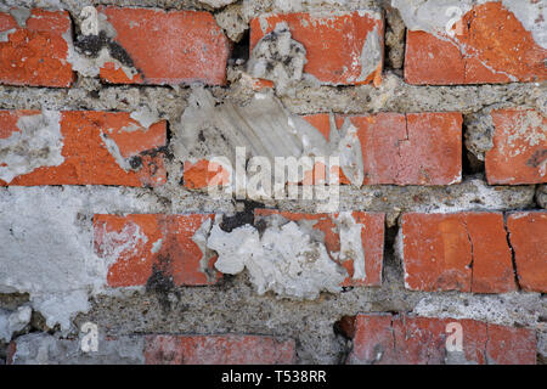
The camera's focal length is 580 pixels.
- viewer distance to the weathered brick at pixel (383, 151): 51.8 cm
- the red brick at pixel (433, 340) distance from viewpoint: 52.4 cm
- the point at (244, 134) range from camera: 52.6 cm
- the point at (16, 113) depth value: 51.6 cm
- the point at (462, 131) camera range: 52.4 cm
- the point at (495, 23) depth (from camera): 50.1 cm
